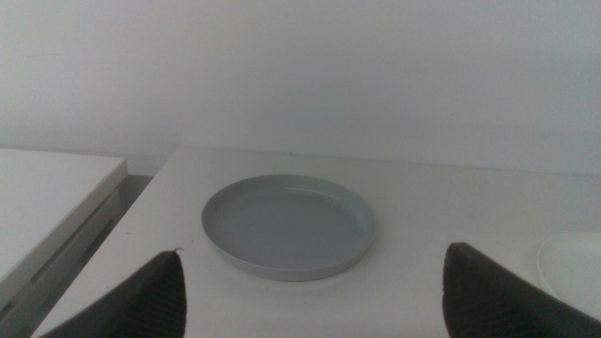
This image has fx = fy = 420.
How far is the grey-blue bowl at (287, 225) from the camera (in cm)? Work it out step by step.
Real size ≈ 17.9 cm
Edge pixels: (203, 228), (375, 228)
Apparent size = 375 − 203 = 172 px
Depth = focal length × real size ÷ apparent size = 420 × 17.9 ÷ 172 = 43.7 cm
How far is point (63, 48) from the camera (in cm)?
58.5
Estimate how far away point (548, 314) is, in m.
0.080
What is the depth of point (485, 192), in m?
0.562
